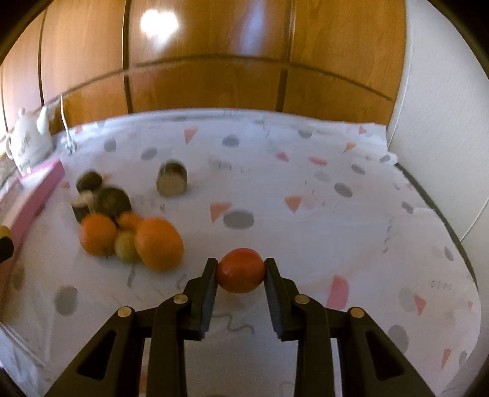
Question: In the camera view, does sliding the red tomato located at column 240, row 272 toward the yellowish fruit located at column 124, row 248 mean moving it left or right?
Answer: Left

Question: Would the small orange fruit located at column 128, row 221 be in the half of this photo touching the neighbouring image if the neighbour went on the left?
Answer: Yes

Question: Poking the red tomato located at column 240, row 272 so it drifts toward the small orange fruit located at column 128, row 221: left or right side, as the camera sees it?
Answer: Right

